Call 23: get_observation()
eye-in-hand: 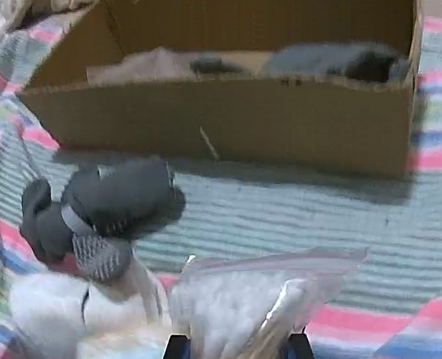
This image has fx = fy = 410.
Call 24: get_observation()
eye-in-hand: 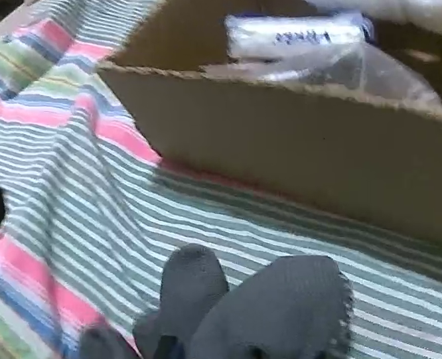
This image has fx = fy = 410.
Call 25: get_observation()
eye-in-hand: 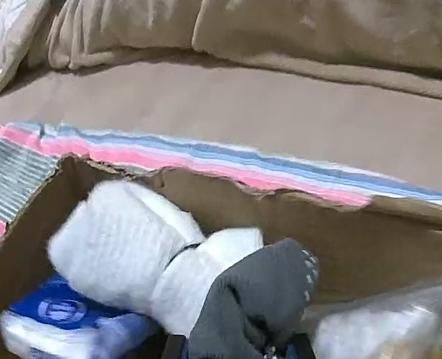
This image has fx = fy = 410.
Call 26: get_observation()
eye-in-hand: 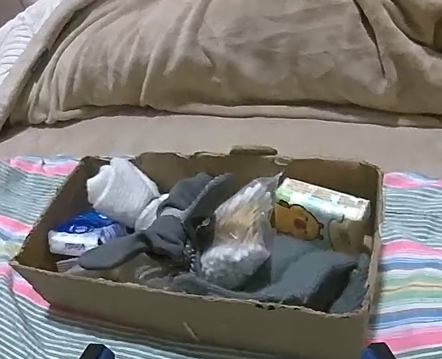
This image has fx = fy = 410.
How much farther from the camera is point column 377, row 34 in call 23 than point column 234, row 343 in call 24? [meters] 0.156 meters
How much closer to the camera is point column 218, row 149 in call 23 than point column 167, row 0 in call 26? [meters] 0.348 meters
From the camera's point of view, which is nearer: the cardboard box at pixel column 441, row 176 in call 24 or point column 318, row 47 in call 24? the cardboard box at pixel column 441, row 176 in call 24
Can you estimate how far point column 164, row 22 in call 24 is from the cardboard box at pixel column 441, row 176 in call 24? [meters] 0.133 meters
